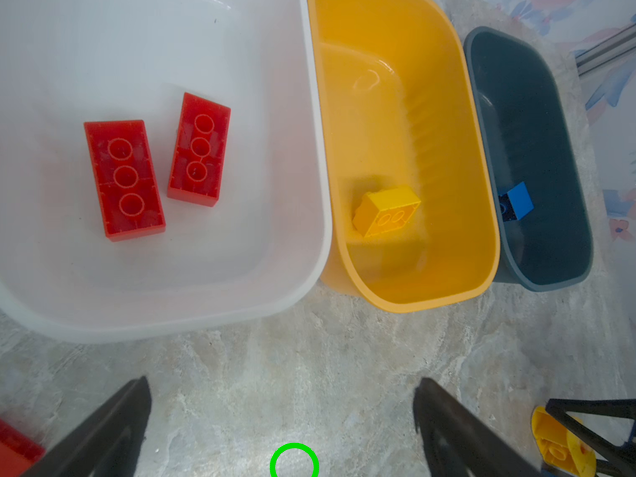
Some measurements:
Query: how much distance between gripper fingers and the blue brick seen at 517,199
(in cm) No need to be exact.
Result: 35
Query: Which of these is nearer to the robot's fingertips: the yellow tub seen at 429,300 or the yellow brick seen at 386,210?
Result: yellow tub
